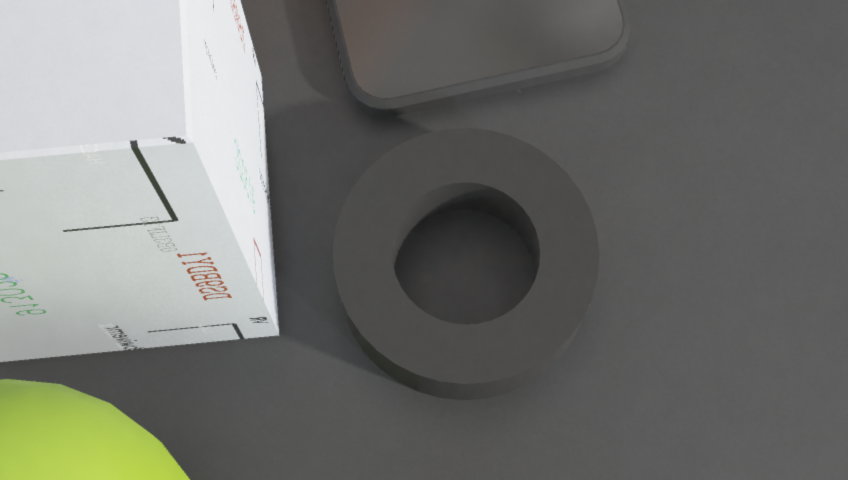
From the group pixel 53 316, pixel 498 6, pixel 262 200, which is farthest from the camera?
pixel 498 6

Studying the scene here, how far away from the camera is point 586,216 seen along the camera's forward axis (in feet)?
0.999

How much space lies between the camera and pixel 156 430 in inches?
12.21

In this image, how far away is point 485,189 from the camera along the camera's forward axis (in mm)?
309

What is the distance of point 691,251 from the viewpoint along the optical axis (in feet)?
1.056

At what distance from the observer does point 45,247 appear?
238mm

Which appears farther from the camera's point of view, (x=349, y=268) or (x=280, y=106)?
(x=280, y=106)

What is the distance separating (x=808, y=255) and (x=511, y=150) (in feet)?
0.243

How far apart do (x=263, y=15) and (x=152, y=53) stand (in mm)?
140

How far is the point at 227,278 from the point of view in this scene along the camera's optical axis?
0.877 ft

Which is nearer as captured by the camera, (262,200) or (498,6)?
(262,200)

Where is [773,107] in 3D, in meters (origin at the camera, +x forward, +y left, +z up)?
(0.332, -0.083, 0.031)

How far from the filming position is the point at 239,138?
0.875 feet

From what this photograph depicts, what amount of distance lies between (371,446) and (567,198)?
0.070m

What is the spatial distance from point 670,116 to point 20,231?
164 mm

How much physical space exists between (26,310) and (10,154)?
0.274 feet

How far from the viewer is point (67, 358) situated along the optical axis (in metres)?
0.315

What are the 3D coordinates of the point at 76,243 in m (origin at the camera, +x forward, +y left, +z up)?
(0.238, 0.059, -0.001)

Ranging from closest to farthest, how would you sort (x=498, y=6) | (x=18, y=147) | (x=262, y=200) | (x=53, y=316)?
(x=18, y=147)
(x=53, y=316)
(x=262, y=200)
(x=498, y=6)

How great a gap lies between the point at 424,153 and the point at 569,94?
1.78 inches

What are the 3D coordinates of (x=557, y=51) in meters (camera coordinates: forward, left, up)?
(0.328, -0.031, 0.044)

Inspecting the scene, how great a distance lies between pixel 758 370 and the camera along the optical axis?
0.314 meters

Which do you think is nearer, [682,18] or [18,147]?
[18,147]
